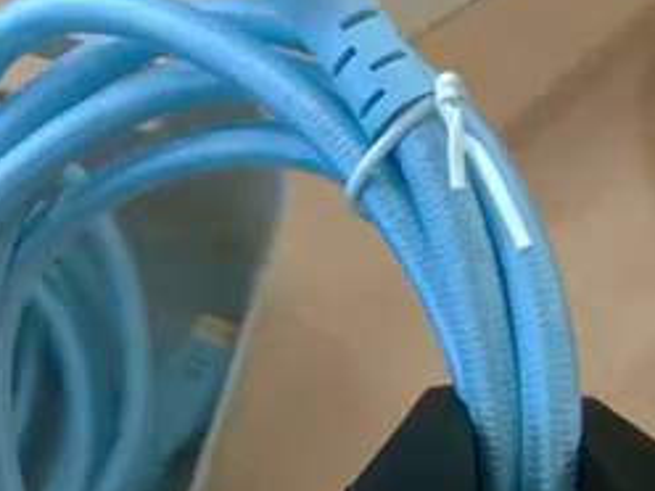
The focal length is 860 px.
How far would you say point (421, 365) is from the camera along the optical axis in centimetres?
26.7

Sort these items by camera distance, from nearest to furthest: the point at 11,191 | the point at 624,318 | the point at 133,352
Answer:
the point at 11,191 < the point at 133,352 < the point at 624,318

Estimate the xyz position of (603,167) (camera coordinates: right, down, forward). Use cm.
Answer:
(9.9, -2.8, 29.6)

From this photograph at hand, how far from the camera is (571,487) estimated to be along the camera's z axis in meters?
0.086

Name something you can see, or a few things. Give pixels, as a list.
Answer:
- light-blue coiled USB cable (260, 143)

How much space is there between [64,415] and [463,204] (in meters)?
0.161

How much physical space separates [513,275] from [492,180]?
0.43 inches

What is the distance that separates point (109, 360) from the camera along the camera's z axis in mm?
225

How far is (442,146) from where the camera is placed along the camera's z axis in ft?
0.311

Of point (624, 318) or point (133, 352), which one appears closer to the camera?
point (133, 352)

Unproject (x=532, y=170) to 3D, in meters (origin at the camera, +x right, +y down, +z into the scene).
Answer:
(0.072, -0.026, 0.294)

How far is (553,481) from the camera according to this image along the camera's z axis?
8.5cm

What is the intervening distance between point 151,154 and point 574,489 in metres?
0.080

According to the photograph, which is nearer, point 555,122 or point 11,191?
point 11,191

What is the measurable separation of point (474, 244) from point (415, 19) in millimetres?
219

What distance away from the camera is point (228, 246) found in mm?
255

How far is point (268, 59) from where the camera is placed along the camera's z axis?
105 millimetres

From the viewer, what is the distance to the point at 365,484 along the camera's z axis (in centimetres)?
7.9
